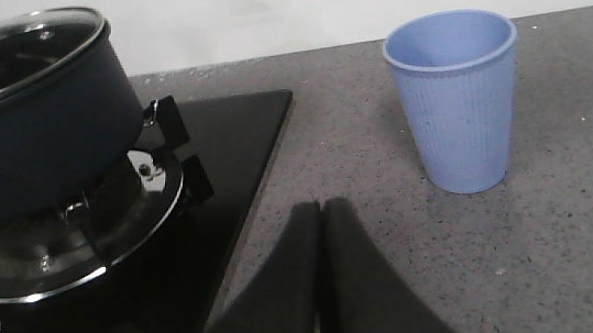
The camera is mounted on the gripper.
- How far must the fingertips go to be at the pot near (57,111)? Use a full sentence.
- The straight-line distance between the gripper tips and the pot near (57,111) is 277 mm.
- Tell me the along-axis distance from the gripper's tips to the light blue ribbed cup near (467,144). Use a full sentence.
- The light blue ribbed cup lies ahead of the gripper tips, along the gripper axis, by 199 mm.
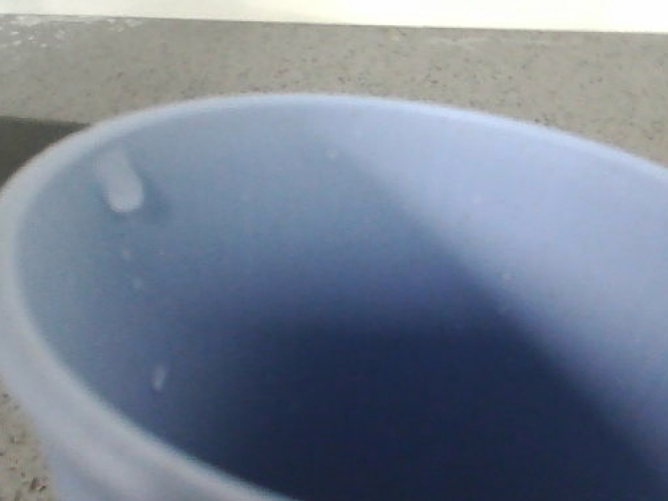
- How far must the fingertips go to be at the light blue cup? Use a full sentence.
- The straight-line distance between the gripper tips and the light blue cup is 20 mm.
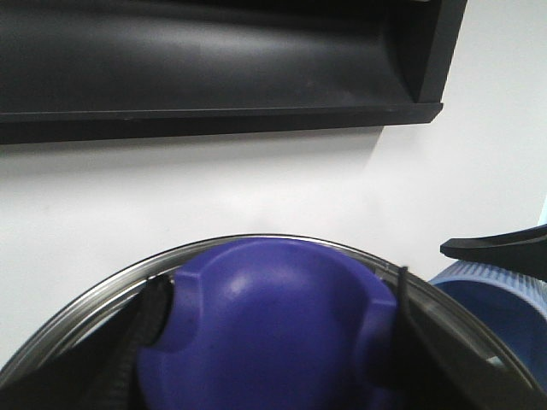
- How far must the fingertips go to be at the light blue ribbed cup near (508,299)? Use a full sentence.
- The straight-line distance between the gripper tips and the light blue ribbed cup near (508,299) is 190 mm.
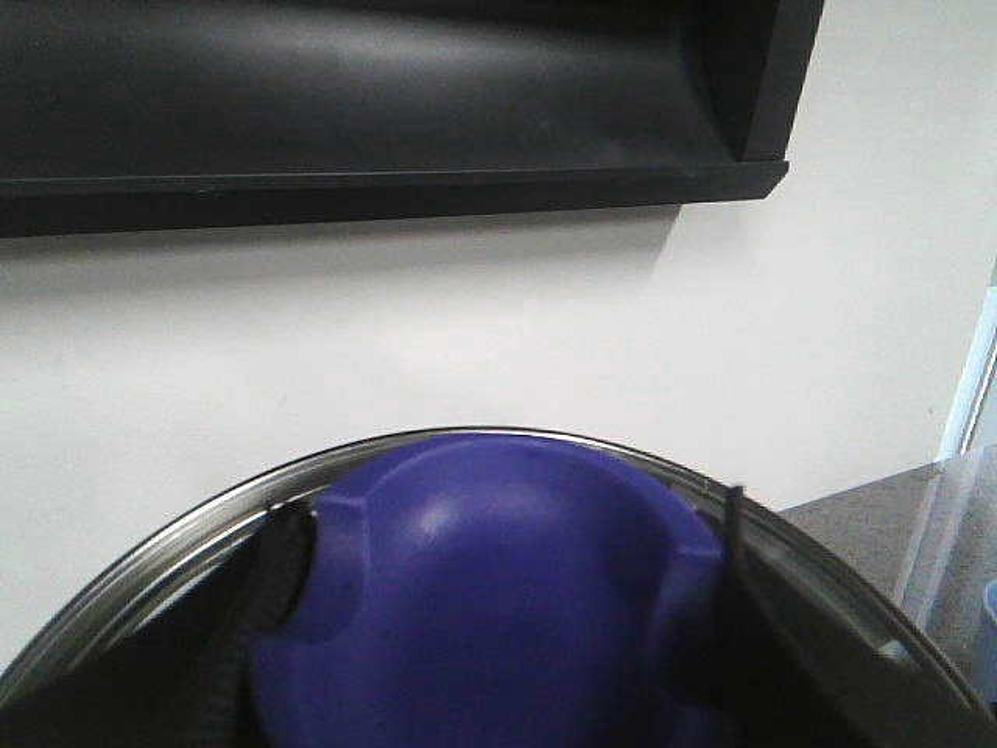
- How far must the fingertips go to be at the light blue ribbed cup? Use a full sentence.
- The straight-line distance between the gripper tips and the light blue ribbed cup is 439 mm.
